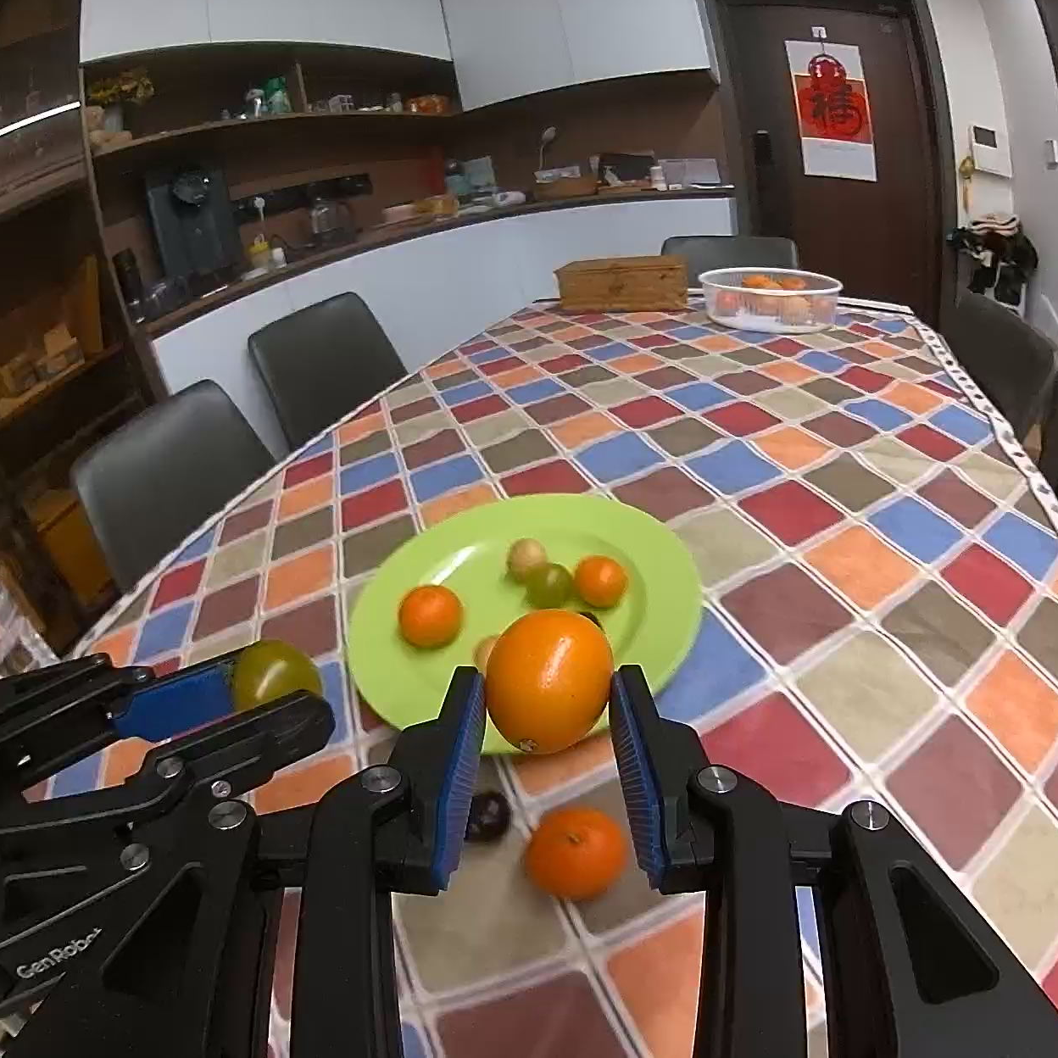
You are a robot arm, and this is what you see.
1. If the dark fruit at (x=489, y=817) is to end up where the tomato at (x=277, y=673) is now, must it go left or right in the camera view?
left
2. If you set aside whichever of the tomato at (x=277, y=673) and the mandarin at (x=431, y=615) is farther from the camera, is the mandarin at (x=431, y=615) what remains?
no
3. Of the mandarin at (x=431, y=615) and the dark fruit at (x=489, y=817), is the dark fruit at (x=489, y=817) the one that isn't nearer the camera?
no
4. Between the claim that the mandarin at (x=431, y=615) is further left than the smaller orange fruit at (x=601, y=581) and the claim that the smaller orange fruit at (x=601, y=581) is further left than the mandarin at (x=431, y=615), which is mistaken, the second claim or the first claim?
the second claim
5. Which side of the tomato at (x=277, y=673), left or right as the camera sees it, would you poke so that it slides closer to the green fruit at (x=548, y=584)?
left
